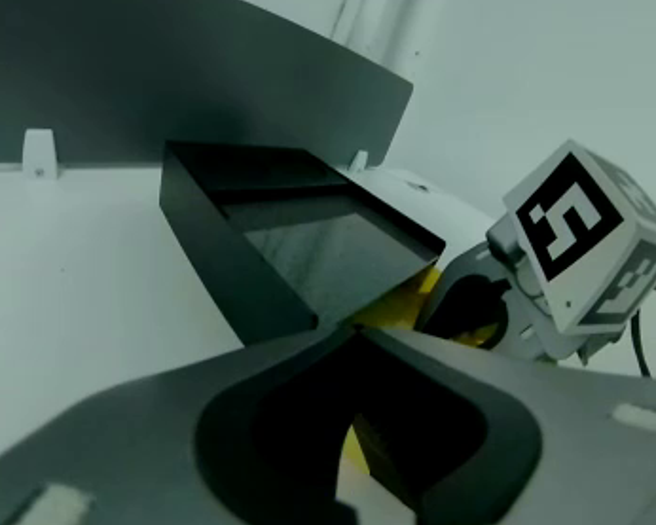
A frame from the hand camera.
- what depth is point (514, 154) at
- Maybe 67.6 cm.
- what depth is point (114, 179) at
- Maybe 31.4 cm.
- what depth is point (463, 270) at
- Maybe 22.2 cm.
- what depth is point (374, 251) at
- Maybe 27.0 cm.
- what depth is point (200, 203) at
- Maybe 22.3 cm.
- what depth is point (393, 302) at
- Maybe 29.8 cm.
